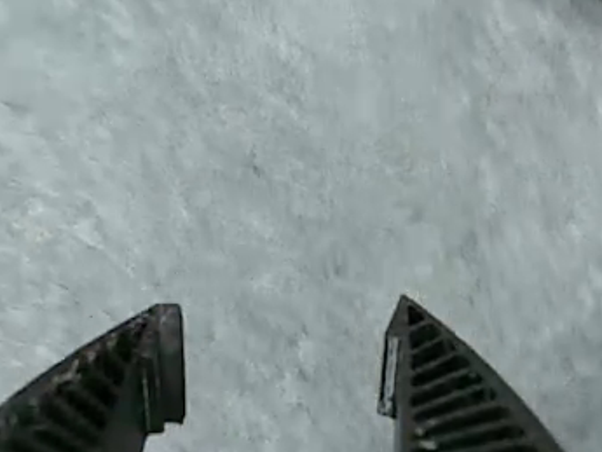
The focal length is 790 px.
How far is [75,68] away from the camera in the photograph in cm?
30.0

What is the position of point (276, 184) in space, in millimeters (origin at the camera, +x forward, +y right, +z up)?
(293, -9, 15)

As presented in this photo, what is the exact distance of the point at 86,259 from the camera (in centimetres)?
28.5

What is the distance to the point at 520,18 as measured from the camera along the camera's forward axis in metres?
0.314

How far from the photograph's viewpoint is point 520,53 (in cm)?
31.0

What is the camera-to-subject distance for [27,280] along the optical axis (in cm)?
28.2

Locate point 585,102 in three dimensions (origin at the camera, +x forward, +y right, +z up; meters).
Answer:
(0.306, 0.104, 0.046)

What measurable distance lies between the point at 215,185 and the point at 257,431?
3.50 inches

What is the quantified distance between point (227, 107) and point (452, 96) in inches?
3.32

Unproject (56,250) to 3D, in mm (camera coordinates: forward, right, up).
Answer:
(285, -90, -9)

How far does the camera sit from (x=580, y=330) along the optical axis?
0.288 m

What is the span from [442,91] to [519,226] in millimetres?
57

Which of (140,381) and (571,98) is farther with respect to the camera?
(571,98)

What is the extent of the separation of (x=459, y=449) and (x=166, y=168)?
21.2cm

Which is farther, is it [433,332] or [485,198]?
[485,198]

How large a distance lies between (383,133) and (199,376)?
0.365 feet

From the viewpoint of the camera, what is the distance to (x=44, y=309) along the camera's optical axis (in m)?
0.281

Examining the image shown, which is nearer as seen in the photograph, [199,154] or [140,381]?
[140,381]

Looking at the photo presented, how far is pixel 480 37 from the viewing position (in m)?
0.311

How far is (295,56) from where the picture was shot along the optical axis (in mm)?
306

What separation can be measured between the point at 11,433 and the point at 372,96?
9.01 inches
